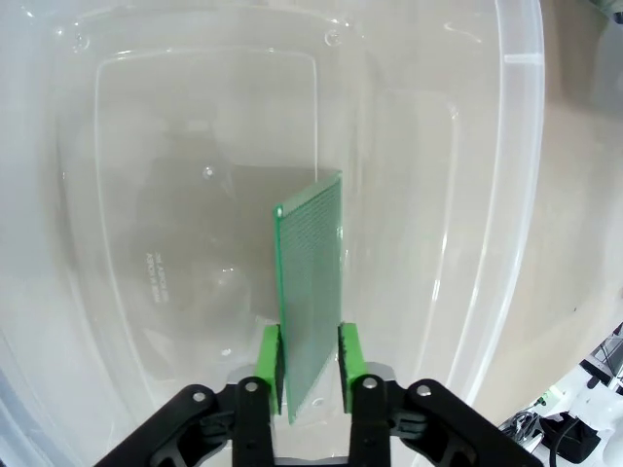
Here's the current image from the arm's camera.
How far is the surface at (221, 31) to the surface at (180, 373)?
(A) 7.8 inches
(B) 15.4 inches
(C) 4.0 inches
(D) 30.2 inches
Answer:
(A)
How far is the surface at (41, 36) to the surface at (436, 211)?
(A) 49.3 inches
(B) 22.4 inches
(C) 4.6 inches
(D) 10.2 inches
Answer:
(D)
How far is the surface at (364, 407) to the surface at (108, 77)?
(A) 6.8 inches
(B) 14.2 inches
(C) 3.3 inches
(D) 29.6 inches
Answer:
(A)
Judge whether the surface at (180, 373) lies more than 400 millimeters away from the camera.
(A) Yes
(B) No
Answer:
(B)
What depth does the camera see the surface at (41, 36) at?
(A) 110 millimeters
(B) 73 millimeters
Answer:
(A)
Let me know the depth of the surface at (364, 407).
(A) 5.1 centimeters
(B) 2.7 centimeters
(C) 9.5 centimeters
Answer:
(C)
